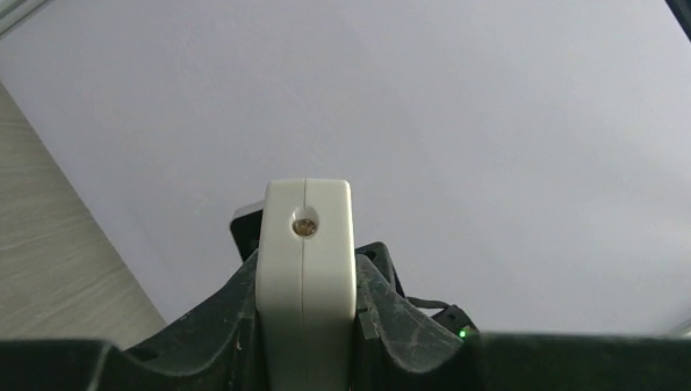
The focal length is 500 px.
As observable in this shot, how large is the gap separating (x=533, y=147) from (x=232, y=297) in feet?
2.554

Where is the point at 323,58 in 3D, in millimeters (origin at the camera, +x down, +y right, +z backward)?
(-213, -35, -780)

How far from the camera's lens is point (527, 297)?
2.695ft

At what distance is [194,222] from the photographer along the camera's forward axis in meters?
0.787

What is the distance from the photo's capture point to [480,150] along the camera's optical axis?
2.632 feet

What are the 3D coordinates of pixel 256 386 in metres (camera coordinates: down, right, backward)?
(0.038, -0.018, -0.099)

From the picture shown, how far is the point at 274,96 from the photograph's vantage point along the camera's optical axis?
781 mm

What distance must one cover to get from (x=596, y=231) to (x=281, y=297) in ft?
2.738

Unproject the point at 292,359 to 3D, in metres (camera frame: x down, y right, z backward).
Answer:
(0.033, -0.011, -0.102)

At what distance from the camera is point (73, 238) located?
68.0 cm

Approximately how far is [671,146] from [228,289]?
35.20 inches

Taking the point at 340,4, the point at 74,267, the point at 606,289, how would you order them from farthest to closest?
the point at 606,289 → the point at 340,4 → the point at 74,267

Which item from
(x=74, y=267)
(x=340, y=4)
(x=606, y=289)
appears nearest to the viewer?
(x=74, y=267)

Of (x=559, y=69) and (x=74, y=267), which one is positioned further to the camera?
(x=559, y=69)

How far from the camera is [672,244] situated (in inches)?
32.49

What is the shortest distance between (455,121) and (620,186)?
28.3 centimetres

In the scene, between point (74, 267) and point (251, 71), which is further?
point (251, 71)

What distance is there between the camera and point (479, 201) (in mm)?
808

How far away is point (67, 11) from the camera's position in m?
0.757

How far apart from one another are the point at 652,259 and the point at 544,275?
0.174m

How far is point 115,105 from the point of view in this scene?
76.9 cm

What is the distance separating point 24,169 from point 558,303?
82.8 cm
